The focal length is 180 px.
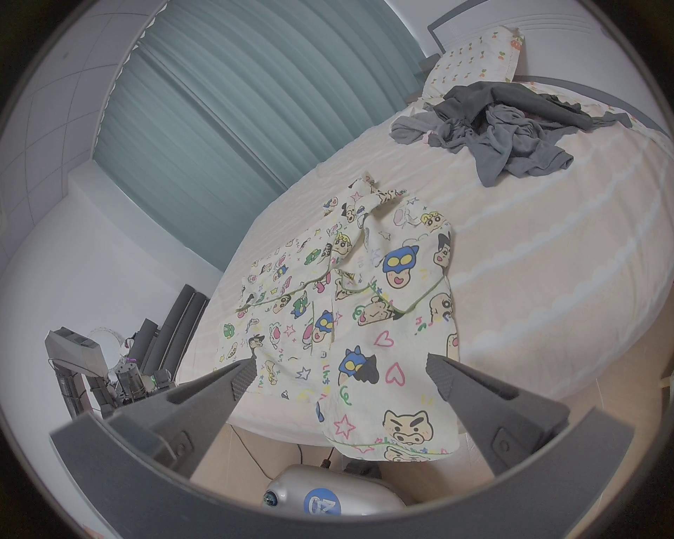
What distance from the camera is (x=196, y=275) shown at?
6.754 ft

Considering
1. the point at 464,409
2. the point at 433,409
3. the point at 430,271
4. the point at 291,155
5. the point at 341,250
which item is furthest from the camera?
the point at 291,155

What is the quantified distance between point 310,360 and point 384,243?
203 millimetres

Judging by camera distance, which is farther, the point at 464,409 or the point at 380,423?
the point at 380,423

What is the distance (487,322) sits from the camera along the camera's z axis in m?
0.138

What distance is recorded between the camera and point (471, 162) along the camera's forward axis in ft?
0.885

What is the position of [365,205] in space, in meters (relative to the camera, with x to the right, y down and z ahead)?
(0.055, -0.121, 0.328)

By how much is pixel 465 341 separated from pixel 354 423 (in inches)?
5.60

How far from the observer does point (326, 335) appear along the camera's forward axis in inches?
9.86

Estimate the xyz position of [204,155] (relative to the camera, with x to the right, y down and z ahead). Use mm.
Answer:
(-1241, -1078, 1297)

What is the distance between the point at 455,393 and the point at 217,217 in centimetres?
231.0

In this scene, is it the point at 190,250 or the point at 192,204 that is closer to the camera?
the point at 192,204

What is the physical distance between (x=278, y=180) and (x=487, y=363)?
183.2cm

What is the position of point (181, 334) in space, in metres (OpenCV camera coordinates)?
(-1.741, 0.723, 1.582)

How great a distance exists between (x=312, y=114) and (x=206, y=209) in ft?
4.835

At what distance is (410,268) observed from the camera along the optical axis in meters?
0.198

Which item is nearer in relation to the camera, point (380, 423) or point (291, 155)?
point (380, 423)

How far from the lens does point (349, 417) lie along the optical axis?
0.164 meters

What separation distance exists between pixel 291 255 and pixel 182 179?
195.2 cm

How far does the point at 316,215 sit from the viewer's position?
561 mm

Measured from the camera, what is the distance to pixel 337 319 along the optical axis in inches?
10.12

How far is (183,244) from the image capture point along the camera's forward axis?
1994mm

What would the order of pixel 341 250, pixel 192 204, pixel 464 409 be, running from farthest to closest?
pixel 192 204 > pixel 341 250 > pixel 464 409
